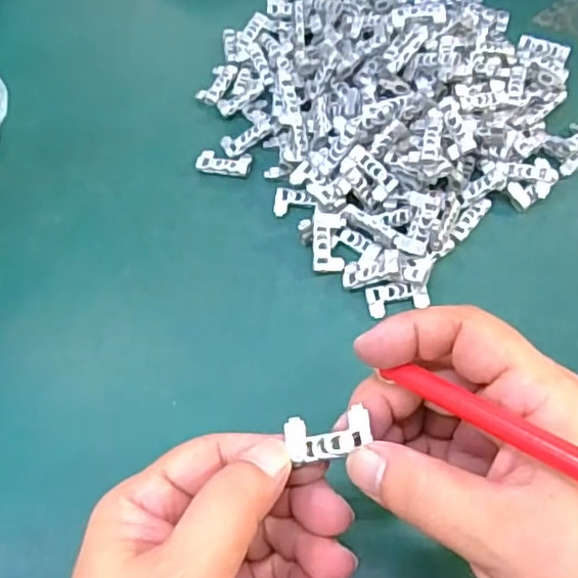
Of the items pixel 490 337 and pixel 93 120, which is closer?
pixel 490 337

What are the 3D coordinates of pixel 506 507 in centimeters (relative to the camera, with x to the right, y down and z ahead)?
(6.2, 6.2, 17.7)

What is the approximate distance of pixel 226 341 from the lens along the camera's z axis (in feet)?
1.048

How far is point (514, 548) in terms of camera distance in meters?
0.172

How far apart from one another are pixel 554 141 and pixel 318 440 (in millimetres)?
226

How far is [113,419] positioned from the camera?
0.992 ft

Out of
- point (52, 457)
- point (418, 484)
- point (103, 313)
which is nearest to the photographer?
point (418, 484)

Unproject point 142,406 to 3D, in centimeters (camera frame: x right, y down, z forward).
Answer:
(-6.9, 5.5, 30.4)

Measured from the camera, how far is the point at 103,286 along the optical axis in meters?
0.341

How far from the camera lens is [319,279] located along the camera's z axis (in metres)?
0.327

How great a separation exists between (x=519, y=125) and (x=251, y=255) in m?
0.164

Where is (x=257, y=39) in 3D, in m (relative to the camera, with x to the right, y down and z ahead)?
(-0.020, -0.159, 0.406)

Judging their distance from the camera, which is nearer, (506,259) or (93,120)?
(506,259)

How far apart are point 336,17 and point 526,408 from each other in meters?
0.297

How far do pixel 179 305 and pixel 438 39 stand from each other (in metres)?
0.201

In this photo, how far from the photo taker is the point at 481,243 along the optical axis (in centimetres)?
32.7

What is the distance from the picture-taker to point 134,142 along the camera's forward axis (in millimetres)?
390

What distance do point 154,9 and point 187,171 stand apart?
0.496 feet

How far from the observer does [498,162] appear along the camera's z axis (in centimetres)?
33.3

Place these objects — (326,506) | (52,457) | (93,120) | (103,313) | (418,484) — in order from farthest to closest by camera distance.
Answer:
1. (93,120)
2. (103,313)
3. (52,457)
4. (326,506)
5. (418,484)

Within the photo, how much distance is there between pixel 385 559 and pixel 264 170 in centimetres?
21.4

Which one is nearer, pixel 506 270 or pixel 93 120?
pixel 506 270

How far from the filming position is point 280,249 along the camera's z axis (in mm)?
339
